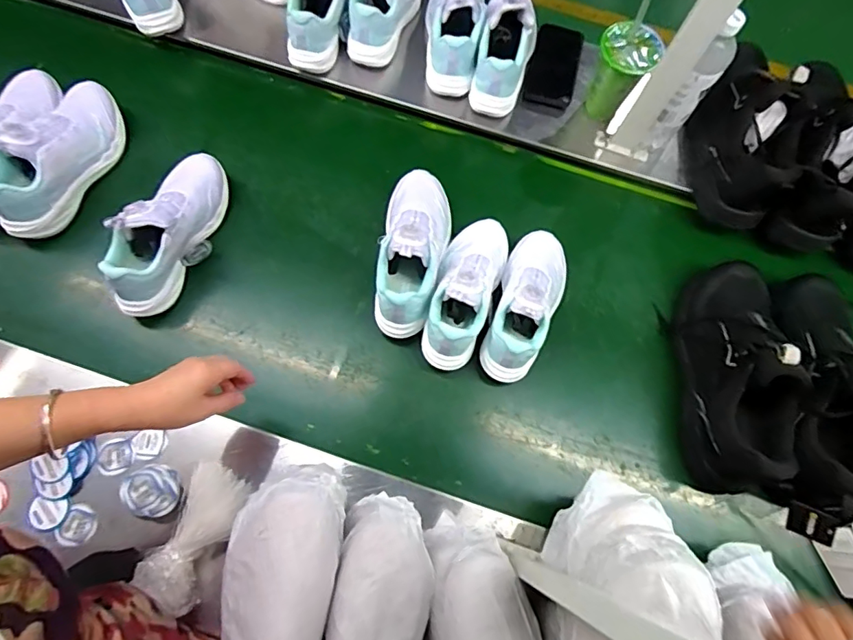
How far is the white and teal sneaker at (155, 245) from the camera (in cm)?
72.4
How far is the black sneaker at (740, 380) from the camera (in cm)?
68.4
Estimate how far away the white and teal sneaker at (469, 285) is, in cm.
72.5
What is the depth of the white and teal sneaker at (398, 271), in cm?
73.6
